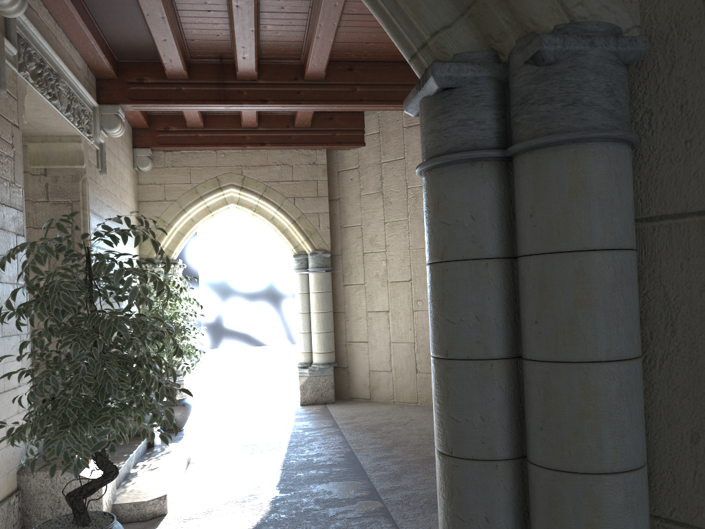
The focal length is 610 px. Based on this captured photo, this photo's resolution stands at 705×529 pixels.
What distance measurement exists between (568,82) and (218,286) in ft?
25.6

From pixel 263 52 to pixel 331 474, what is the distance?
3503mm

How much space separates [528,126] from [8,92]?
3046mm

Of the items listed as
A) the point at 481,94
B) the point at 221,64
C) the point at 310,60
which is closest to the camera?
the point at 481,94

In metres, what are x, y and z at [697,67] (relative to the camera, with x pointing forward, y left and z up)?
(1.29, -0.73, 0.48)

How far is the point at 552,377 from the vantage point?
4.27 feet

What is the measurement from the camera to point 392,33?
1478 millimetres

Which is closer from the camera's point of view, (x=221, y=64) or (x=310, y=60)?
(x=310, y=60)

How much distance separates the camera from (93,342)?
2593 millimetres

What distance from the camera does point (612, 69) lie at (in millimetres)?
1282

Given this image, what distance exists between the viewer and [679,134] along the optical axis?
4.36ft

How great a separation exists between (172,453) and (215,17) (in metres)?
3.25

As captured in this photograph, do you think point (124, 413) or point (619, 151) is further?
point (124, 413)

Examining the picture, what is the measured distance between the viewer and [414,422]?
5.77m

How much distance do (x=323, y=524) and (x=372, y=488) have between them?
633 mm

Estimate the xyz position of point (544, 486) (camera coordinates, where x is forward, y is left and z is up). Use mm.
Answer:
(1324, -418, -420)

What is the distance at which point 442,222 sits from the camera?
1.45 meters

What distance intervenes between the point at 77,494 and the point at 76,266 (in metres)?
0.95

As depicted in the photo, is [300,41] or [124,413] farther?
[300,41]

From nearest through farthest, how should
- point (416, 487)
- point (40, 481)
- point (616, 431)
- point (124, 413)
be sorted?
1. point (616, 431)
2. point (124, 413)
3. point (40, 481)
4. point (416, 487)

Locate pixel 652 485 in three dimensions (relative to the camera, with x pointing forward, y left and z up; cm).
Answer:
(140, -69, -44)

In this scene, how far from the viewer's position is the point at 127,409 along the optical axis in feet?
8.34

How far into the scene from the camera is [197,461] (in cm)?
473
